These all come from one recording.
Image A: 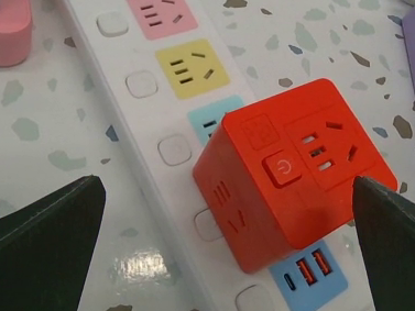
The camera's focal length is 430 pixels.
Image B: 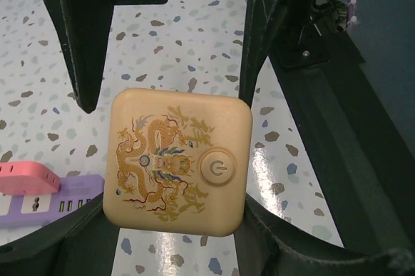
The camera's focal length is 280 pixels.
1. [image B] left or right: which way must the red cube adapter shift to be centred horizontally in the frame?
Right.
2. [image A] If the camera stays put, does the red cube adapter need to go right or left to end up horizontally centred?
Left.
